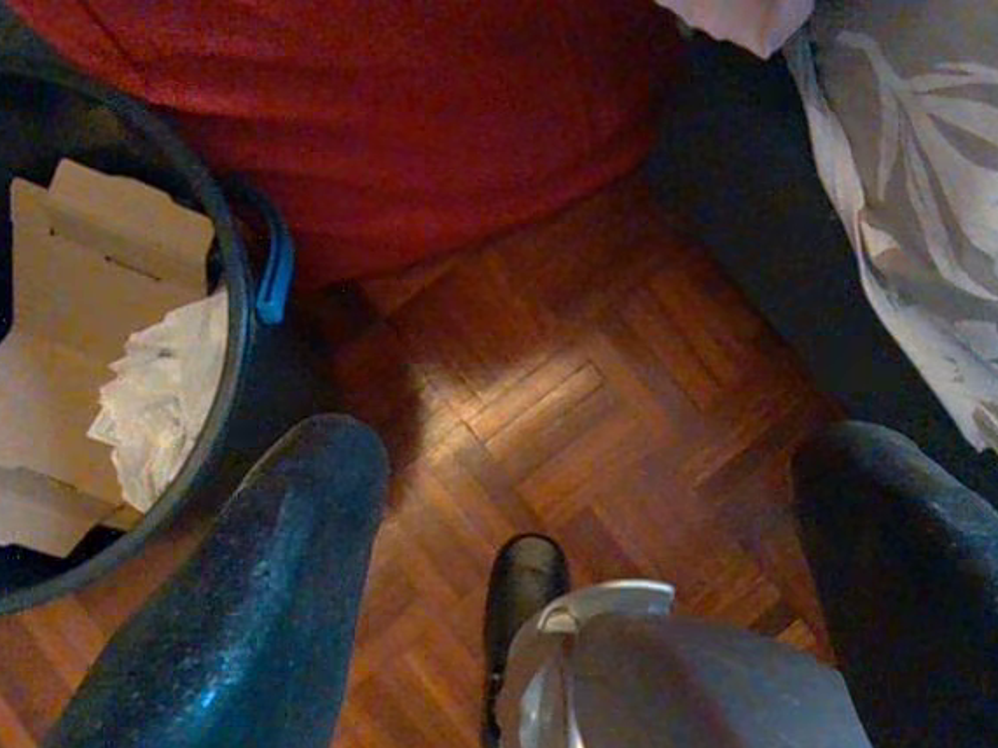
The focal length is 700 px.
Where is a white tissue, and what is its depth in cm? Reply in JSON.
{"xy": [158, 401], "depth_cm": 47.1}
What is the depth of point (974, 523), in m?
0.072
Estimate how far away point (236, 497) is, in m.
0.075
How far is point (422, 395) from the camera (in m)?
0.638
